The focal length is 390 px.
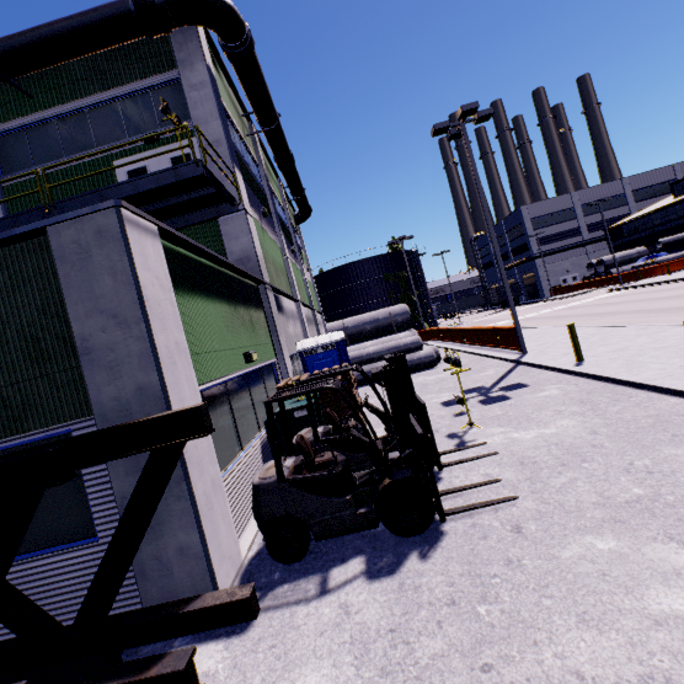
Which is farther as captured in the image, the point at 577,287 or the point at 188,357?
the point at 577,287

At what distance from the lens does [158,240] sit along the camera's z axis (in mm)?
5579

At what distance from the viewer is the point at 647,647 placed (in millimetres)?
3073

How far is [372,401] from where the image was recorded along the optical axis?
15341 mm

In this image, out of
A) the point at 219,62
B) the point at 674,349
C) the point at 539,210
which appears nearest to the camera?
the point at 674,349

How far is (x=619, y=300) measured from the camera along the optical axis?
98.2ft

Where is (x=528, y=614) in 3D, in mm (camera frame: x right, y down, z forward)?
(1654, 2420, 3636)

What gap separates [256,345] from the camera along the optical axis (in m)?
10.5

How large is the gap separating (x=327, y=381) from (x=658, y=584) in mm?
4125

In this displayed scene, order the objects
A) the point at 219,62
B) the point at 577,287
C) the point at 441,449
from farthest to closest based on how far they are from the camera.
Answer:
the point at 577,287
the point at 219,62
the point at 441,449

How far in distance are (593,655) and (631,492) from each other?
2638mm

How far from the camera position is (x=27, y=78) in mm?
12926

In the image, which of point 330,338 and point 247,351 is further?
point 330,338

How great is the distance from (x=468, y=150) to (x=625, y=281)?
40.7 meters

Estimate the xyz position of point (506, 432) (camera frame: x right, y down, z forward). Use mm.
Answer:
(3379, 1853, 8292)

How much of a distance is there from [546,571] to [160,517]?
4.33 metres

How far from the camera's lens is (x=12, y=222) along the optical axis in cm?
974

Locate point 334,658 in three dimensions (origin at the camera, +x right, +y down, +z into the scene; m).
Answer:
(-0.08, 2.88, 3.68)

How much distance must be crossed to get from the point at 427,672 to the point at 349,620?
3.31 ft

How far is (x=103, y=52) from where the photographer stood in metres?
12.8

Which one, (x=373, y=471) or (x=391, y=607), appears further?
(x=373, y=471)

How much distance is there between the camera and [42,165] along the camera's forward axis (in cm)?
1299

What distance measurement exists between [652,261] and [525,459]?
51.3m
